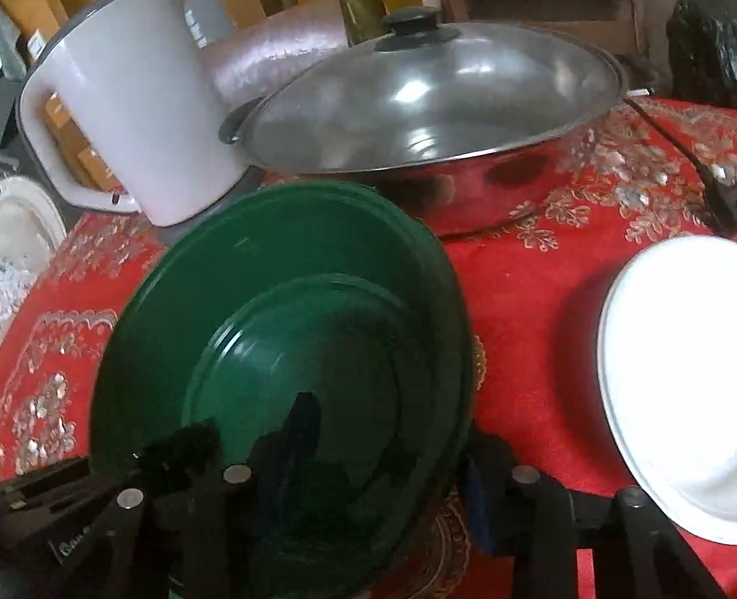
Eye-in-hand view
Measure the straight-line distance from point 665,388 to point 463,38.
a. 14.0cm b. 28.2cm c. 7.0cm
b.
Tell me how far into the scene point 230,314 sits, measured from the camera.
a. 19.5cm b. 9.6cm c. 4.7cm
a.
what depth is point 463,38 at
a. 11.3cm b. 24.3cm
b.
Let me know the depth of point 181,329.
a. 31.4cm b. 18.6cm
b.
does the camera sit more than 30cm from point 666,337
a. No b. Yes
a.
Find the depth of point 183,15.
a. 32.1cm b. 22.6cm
b.
